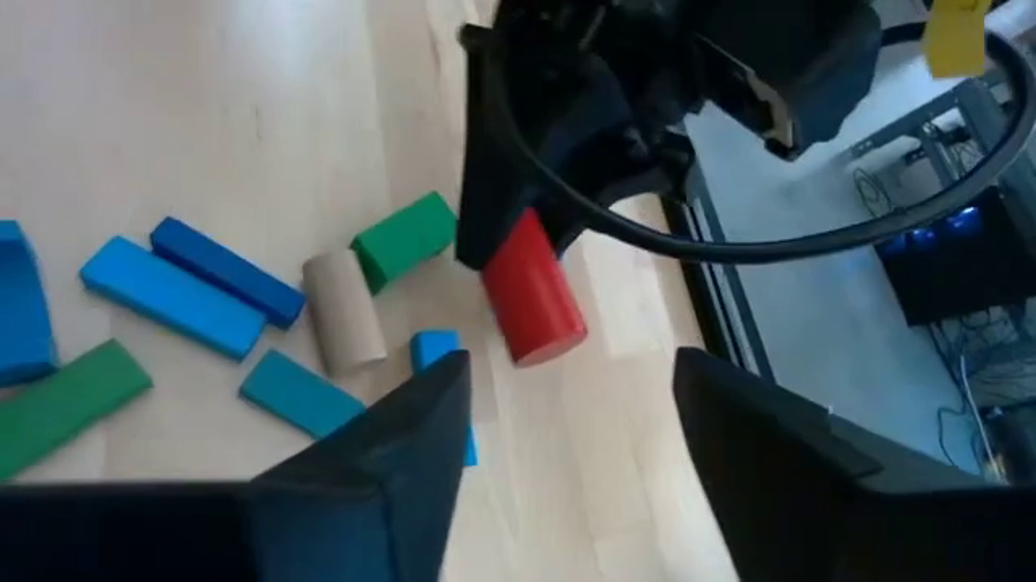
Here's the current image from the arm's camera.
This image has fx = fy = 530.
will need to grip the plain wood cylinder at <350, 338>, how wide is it 3.1 centimetres
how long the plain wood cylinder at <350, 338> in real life 6.1 centimetres
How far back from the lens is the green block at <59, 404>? 20.8 centimetres
